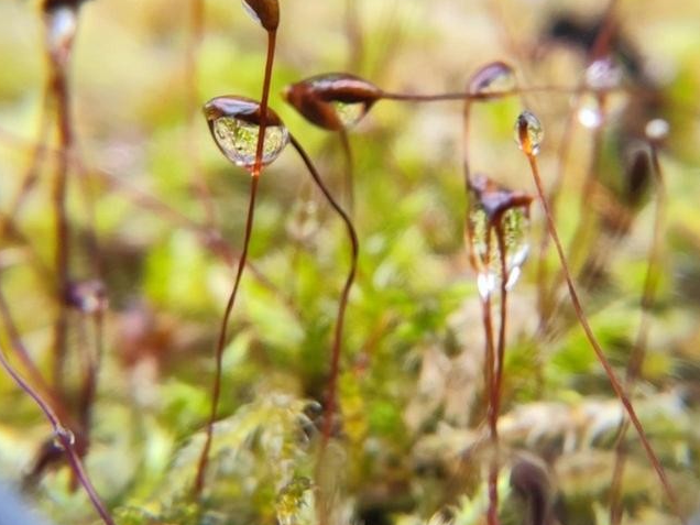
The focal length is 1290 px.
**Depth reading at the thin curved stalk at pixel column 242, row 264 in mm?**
34 mm.

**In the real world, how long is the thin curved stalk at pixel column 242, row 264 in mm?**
12 mm.

